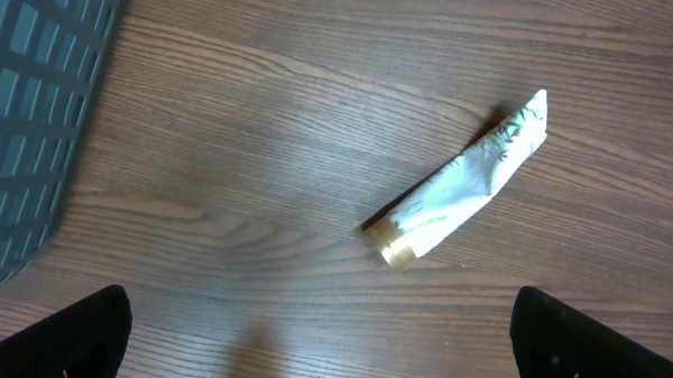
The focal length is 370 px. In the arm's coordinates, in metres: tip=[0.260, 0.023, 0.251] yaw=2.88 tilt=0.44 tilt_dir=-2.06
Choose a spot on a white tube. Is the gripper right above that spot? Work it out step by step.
White tube: pixel (454, 193)
Where the gripper would land: (285, 206)
Error right in the picture ≈ 0.156 m
Error up in the picture ≈ 0.016 m
Picture right, in the arm's axes = (cos(yaw), sin(yaw)) = (cos(2.88), sin(2.88)) = (-0.966, 0.259)
Picture up, in the arm's axes = (-sin(yaw), cos(yaw)) = (-0.259, -0.966)
Move = error right × picture right + error up × picture up = 0.156 × (-0.966, 0.259) + 0.016 × (-0.259, -0.966) = (-0.155, 0.025) m
New position = tip + move = (0.260, 0.023) + (-0.155, 0.025) = (0.105, 0.048) m
Length of the move = √((-0.155)² + 0.025²) = 0.157 m
Lined up (within 0.02 m)? 0.157 ≥ 0.02, so no
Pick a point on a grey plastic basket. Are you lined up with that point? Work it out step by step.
Grey plastic basket: pixel (38, 21)
Where the gripper would land: (285, 206)
Error right in the picture ≈ -0.142 m
Error up in the picture ≈ 0.118 m
Picture right, in the arm's axes = (cos(yaw), sin(yaw)) = (cos(2.88), sin(2.88)) = (-0.966, 0.259)
Picture up, in the arm's axes = (-sin(yaw), cos(yaw)) = (-0.259, -0.966)
Move = error right × picture right + error up × picture up = -0.142 × (-0.966, 0.259) + 0.118 × (-0.259, -0.966) = (0.107, -0.151) m
New position = tip + move = (0.260, 0.023) + (0.107, -0.151) = (0.367, -0.128) m
Length of the move = √(0.107² + (-0.151)²) = 0.185 m
Lined up (within 0.02 m)? 0.185 ≥ 0.02, so no
